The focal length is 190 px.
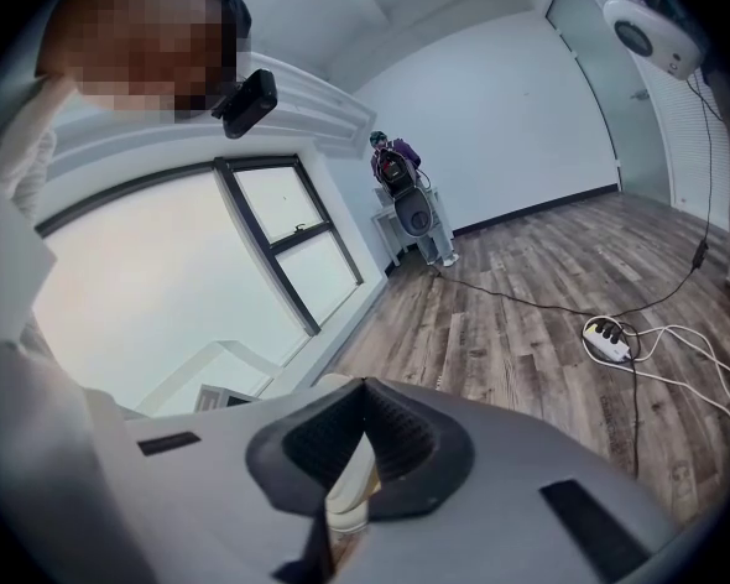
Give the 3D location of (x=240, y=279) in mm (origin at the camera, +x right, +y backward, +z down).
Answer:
(-915, -1214, -91)

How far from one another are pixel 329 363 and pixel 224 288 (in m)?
0.909

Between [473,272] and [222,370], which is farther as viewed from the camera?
[473,272]

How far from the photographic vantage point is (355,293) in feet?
6.624

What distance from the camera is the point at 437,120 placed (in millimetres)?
1664

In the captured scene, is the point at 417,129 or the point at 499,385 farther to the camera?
the point at 417,129

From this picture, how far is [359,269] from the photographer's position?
7.029ft

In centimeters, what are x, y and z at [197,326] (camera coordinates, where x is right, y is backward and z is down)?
(-106.4, -93.6, 22.4)

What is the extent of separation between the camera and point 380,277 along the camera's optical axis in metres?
2.060

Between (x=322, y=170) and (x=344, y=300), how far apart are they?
1409 millimetres

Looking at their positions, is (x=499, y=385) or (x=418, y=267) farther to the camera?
(x=418, y=267)

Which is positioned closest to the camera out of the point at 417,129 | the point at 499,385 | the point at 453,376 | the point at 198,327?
the point at 499,385

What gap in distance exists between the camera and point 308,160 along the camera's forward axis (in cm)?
169.6

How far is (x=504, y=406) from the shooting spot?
50.2 cm

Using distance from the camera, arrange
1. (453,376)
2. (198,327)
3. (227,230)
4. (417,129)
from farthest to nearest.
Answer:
1. (417,129)
2. (227,230)
3. (198,327)
4. (453,376)

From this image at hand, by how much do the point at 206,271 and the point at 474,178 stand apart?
2.850 meters

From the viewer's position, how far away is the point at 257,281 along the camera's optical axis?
1.319 m

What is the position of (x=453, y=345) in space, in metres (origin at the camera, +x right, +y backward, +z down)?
(0.450, -0.879, 0.276)

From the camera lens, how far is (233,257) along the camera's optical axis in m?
1.189

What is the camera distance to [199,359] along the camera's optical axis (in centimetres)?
89.7

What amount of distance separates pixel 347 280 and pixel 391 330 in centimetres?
105.1

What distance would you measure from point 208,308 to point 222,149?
3.940 ft

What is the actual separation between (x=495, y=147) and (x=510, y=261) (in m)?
1.521
